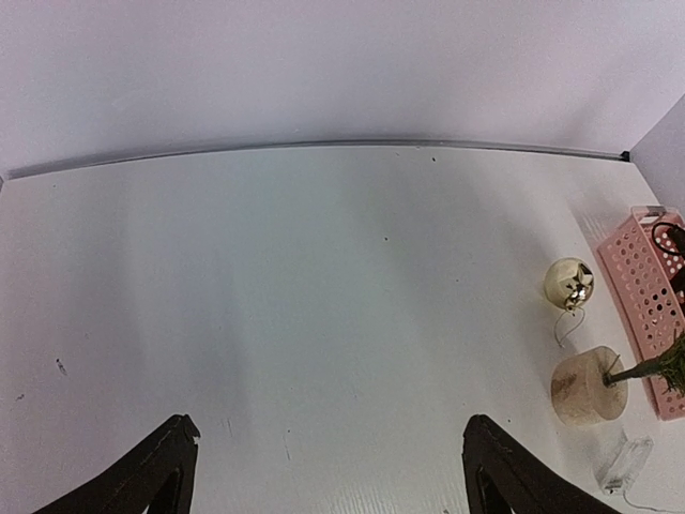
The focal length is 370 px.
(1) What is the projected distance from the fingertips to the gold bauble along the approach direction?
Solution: It's 21.8 centimetres.
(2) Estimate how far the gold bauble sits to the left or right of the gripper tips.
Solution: Approximately 24.5 centimetres to the right.
